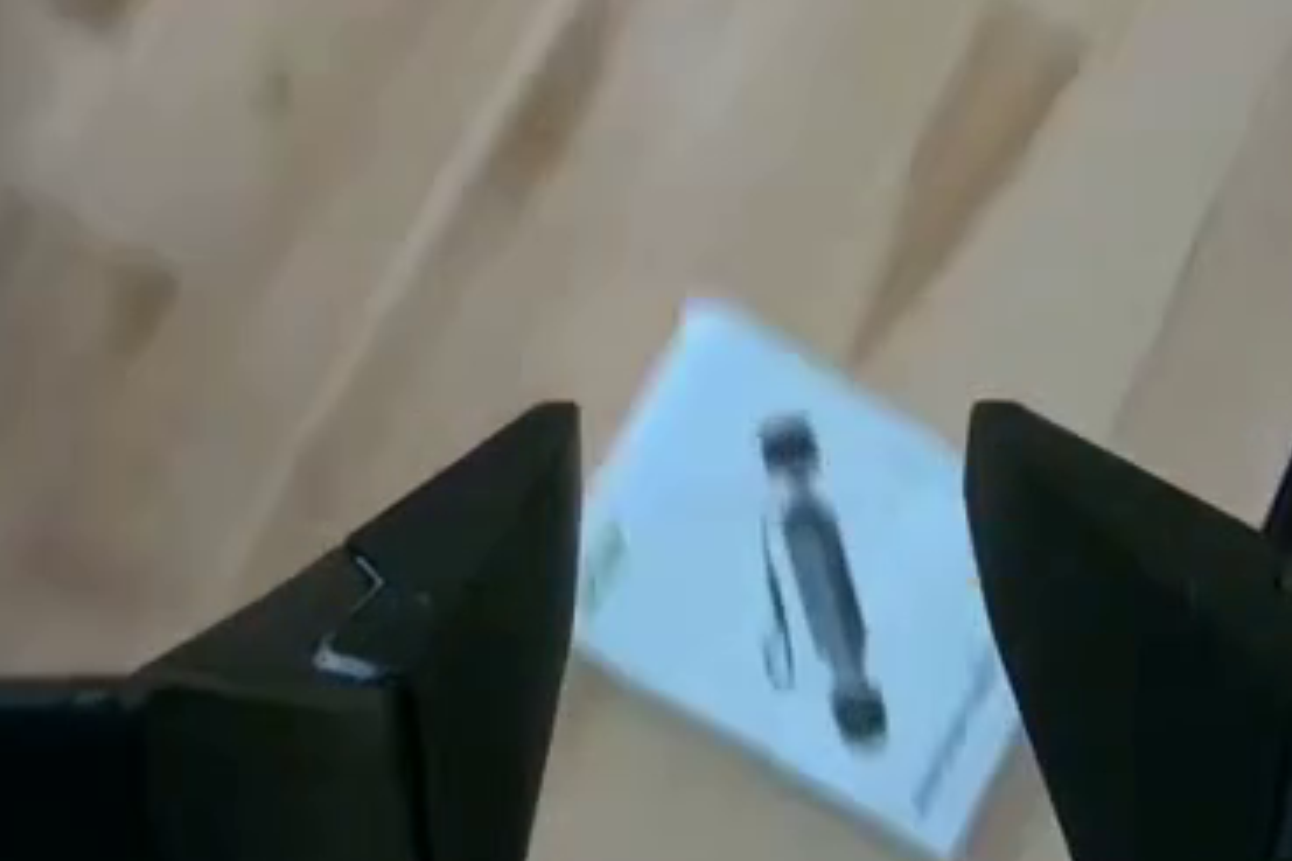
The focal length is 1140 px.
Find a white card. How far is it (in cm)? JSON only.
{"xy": [775, 586], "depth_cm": 27.9}
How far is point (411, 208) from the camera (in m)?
0.282
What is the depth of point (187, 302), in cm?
26.8
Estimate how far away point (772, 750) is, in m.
0.273
